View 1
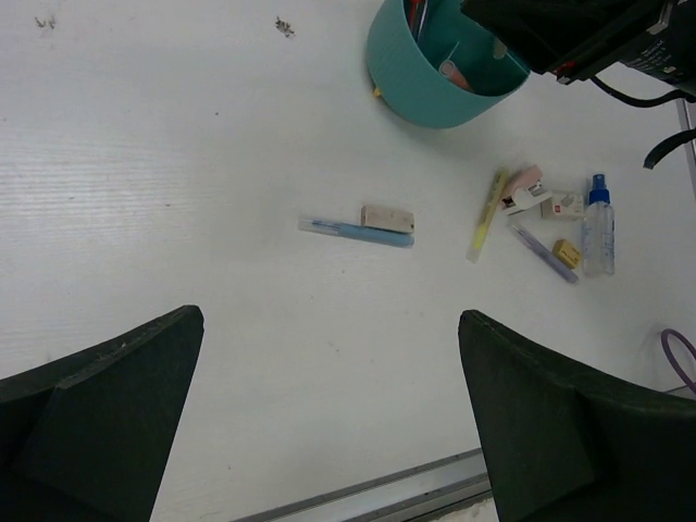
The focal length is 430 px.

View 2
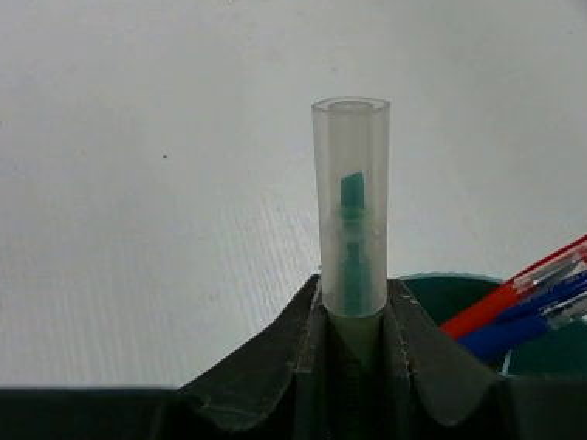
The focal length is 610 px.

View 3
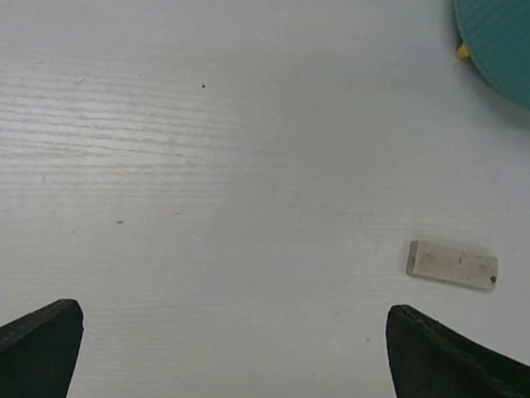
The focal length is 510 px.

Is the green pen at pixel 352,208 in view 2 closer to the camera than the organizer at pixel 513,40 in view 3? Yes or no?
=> yes
